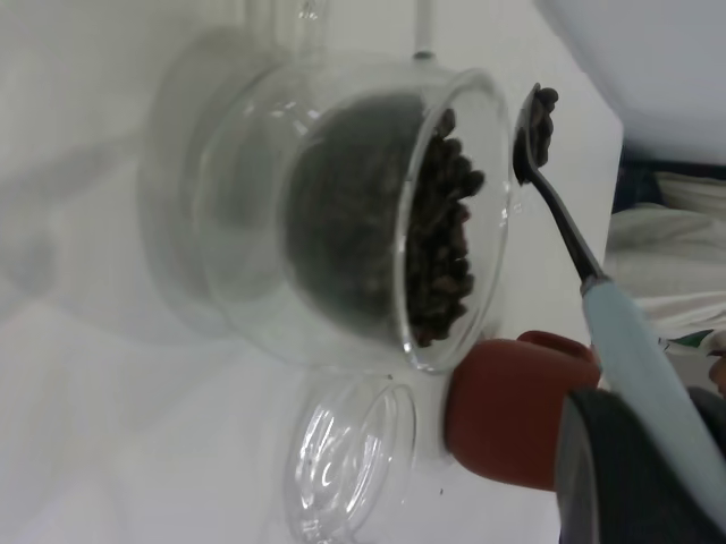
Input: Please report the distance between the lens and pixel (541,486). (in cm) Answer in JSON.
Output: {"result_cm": 43}
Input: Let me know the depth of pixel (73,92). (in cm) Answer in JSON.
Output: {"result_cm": 17}
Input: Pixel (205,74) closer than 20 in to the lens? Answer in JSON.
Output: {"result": true}
